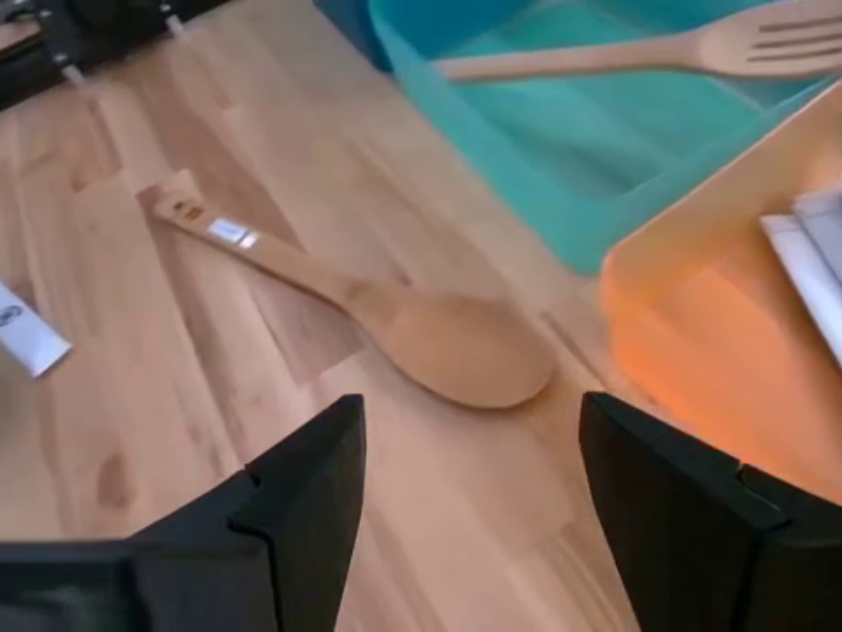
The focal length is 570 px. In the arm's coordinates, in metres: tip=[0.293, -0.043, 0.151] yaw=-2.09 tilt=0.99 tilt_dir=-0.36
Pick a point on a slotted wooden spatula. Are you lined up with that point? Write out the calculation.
Slotted wooden spatula: pixel (681, 51)
Where the gripper would land if it went straight down: (545, 576)
Offset right in the picture ~ 0.106 m
Offset up in the picture ~ 0.245 m
Picture right, in the arm's axes = (cos(yaw), sin(yaw)) = (cos(-2.09), sin(-2.09)) = (-0.496, -0.868)
Picture up, in the arm's axes = (-sin(yaw), cos(yaw)) = (0.868, -0.496)
Move = offset right * picture right + offset up * picture up = 0.106 * (-0.496, -0.868) + 0.245 * (0.868, -0.496) = (0.160, -0.214) m
Target = tip + move = (0.293, -0.043) + (0.160, -0.214) = (0.453, -0.257) m
Distance to move = sqrt(0.160**2 + (-0.214)**2) = 0.267 m
Lined up (within 0.02 m)? 0.267 >= 0.02, so no
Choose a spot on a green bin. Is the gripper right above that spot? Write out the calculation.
Green bin: pixel (593, 158)
Where the gripper would land if it went straight down: (545, 576)
Offset right in the picture ~ 0.059 m
Offset up in the picture ~ 0.246 m
Picture right, in the arm's axes = (cos(yaw), sin(yaw)) = (cos(-2.09), sin(-2.09)) = (-0.496, -0.868)
Picture up, in the arm's axes = (-sin(yaw), cos(yaw)) = (0.868, -0.496)
Move = offset right * picture right + offset up * picture up = 0.059 * (-0.496, -0.868) + 0.246 * (0.868, -0.496) = (0.184, -0.173) m
Target = tip + move = (0.293, -0.043) + (0.184, -0.173) = (0.477, -0.216) m
Distance to move = sqrt(0.184**2 + (-0.173)**2) = 0.253 m
Lined up (within 0.02 m)? 0.253 >= 0.02, so no
